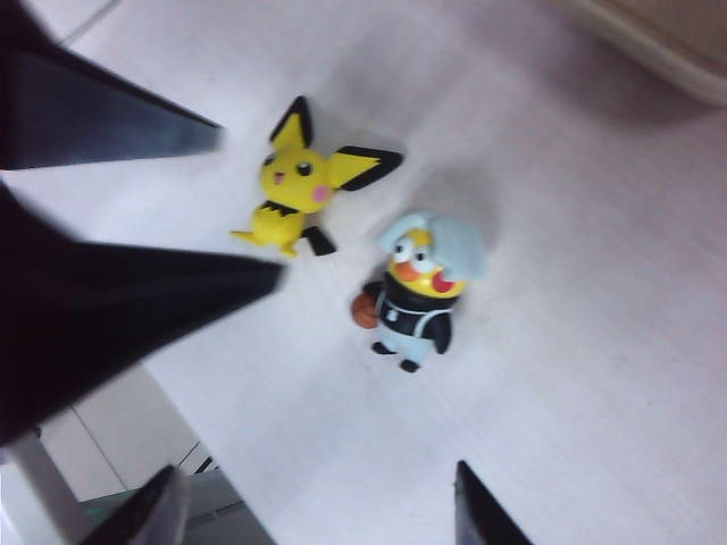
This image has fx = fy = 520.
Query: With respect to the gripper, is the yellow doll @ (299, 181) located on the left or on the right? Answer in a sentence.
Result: To reach the yellow doll @ (299, 181), the hand has to go left.
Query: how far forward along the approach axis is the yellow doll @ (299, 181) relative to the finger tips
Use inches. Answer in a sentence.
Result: Along where the gripper points, the separation between its tips and the yellow doll @ (299, 181) is 5.6 in.
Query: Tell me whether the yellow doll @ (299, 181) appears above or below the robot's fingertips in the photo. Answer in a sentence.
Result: In the photo, the yellow doll @ (299, 181) is above the robot's fingertips.
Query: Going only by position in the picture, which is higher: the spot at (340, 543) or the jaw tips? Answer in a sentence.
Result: In the picture, the jaw tips appear higher than the spot at (340, 543).
